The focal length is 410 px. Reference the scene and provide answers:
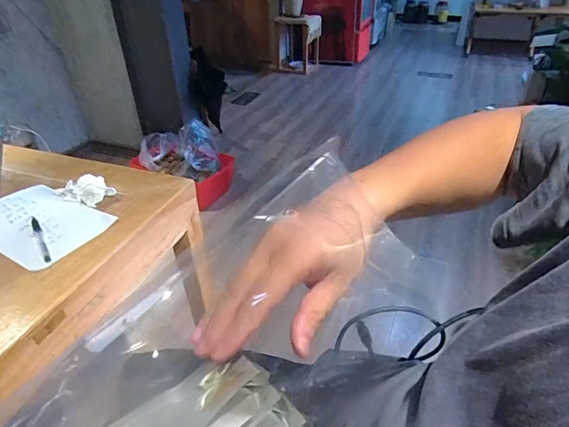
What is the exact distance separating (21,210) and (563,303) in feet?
2.537

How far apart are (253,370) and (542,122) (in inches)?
13.01

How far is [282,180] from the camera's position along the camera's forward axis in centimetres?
248.8

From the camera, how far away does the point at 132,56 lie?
7.309 ft

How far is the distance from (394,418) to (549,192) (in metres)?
0.221

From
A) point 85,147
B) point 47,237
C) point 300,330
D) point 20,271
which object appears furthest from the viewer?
point 85,147

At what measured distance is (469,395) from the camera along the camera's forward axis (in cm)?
27.6

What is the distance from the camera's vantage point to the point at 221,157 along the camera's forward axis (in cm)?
211.7

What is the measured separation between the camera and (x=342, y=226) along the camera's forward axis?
302 mm

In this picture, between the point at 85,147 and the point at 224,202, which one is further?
the point at 85,147

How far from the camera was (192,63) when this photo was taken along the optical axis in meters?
2.239

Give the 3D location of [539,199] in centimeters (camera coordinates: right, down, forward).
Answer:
(21.5, -1.2, 34.1)

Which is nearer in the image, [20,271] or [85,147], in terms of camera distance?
[20,271]

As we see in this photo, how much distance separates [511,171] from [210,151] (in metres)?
1.750

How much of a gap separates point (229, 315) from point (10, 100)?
2.400m

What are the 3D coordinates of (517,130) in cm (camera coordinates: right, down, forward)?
(22.3, -8.0, 38.7)

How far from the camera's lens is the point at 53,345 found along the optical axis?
0.536 metres

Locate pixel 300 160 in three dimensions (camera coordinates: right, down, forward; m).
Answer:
(0.109, -0.361, 2.780)

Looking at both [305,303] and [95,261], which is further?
[95,261]

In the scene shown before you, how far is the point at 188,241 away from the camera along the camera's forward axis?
83.6 centimetres

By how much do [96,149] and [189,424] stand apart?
2.707 m

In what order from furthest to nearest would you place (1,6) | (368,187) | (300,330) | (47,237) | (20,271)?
(1,6), (47,237), (20,271), (368,187), (300,330)

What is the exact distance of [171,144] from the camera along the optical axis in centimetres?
209.0
